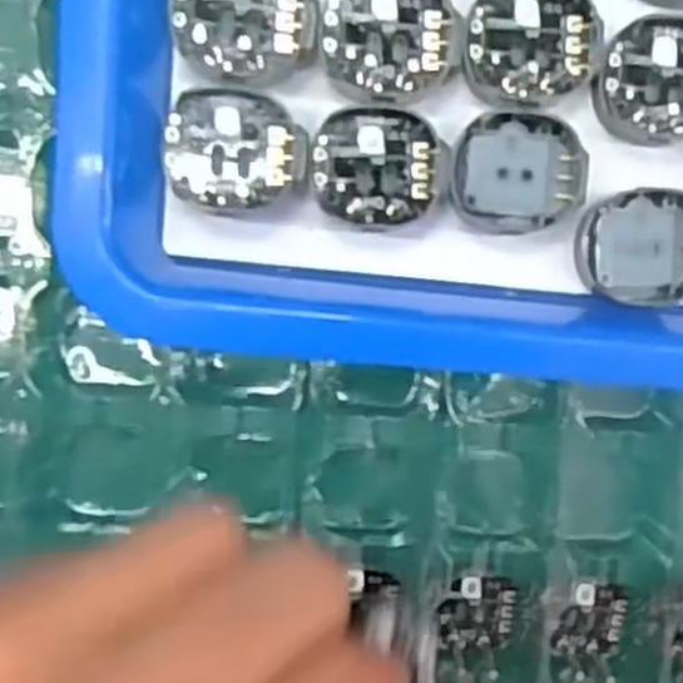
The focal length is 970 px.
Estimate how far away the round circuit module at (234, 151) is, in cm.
19.9
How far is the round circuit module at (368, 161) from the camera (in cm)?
20.5
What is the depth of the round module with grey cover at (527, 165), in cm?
20.6
